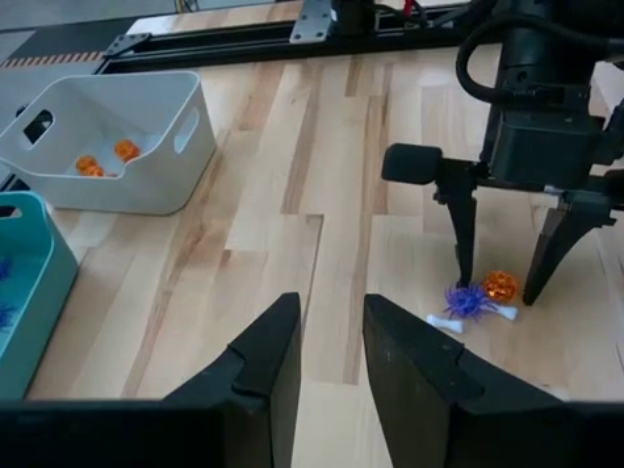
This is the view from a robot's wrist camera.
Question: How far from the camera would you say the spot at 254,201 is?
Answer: Roughly 0.418 metres from the viewpoint.

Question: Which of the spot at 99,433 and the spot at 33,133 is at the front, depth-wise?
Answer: The spot at 99,433.

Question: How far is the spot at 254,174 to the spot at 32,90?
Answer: It comes to 2.735 metres.

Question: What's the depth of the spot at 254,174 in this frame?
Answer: The spot at 254,174 sits about 0.444 metres away.

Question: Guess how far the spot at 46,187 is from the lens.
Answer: It's about 0.421 metres away.

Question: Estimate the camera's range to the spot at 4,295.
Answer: Roughly 0.384 metres.

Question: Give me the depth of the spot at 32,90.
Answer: Somewhere near 2.487 metres.

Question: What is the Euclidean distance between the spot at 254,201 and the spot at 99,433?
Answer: It's about 0.389 metres.

